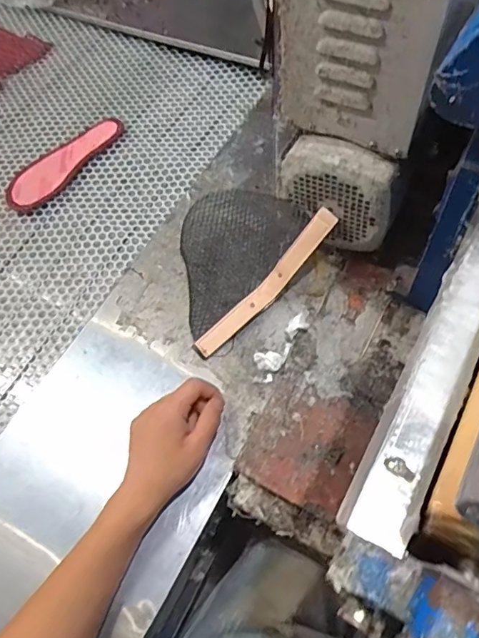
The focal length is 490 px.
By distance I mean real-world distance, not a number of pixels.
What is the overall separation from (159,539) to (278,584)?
131 mm

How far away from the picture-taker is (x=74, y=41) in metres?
0.900

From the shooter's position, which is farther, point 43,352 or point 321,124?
point 43,352

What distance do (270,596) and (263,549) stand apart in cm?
5.6

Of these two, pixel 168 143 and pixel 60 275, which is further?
pixel 168 143

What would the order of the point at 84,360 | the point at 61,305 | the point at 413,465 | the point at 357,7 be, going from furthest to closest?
the point at 61,305
the point at 84,360
the point at 357,7
the point at 413,465

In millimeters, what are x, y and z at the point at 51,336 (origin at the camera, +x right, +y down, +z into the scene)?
(-246, 23, 645)

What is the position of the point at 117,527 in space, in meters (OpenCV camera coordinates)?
(-0.111, 0.190, 0.455)

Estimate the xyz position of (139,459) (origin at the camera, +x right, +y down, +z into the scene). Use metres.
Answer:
(-0.095, 0.133, 0.471)

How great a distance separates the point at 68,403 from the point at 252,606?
0.289 meters

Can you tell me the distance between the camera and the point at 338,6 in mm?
391

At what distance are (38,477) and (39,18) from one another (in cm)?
86.6

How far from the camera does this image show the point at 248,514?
48.7 cm

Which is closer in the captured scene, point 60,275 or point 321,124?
point 321,124

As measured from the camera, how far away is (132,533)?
18.08 inches

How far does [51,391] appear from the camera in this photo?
22.61 inches

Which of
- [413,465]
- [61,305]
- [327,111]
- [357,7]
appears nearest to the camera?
[413,465]

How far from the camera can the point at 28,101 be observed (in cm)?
83.4

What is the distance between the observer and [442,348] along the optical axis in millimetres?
285

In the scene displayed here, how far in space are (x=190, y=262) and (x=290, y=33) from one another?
291 mm

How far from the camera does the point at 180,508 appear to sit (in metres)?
0.503

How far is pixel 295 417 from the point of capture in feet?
1.692

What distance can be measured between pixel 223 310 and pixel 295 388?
0.441ft
